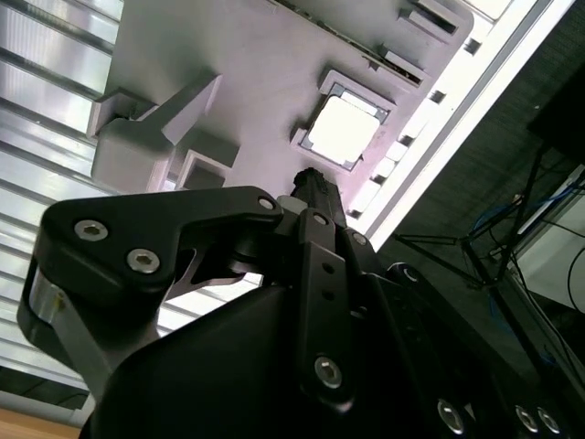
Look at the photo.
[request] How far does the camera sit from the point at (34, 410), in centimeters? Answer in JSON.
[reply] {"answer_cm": 81.7}
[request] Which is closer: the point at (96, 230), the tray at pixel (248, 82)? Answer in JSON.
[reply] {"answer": "point at (96, 230)"}
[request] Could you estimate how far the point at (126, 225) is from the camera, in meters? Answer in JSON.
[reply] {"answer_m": 0.081}
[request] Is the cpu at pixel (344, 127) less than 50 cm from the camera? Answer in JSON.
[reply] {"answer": true}
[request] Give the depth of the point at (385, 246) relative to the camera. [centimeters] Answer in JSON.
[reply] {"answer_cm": 135.8}
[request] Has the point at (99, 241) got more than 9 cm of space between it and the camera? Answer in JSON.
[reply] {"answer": false}
